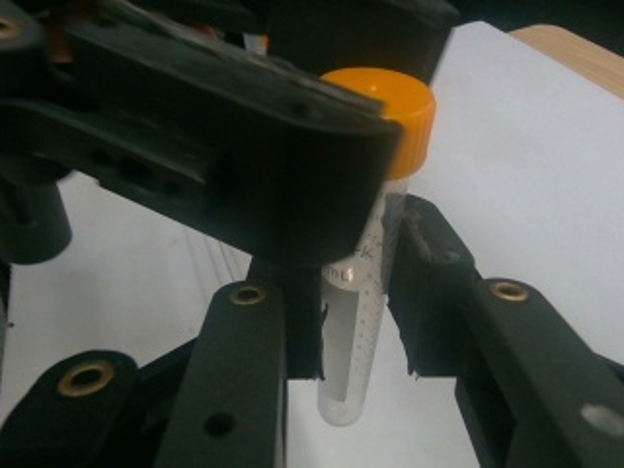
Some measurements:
Prompt: Looking at this photo, is the surface at [291, 38] or the orange screw cap near [394, 106] farther from where the picture was taken?
Response: the surface at [291, 38]

Prompt: Looking at this photo, is the surface at [283, 30] or the surface at [478, 266] farther from where the picture was taken?
Response: the surface at [478, 266]

Prompt: Looking at this photo, is the surface at [209, 262] or the surface at [484, 307] farther from where the picture was taken?
Response: the surface at [209, 262]

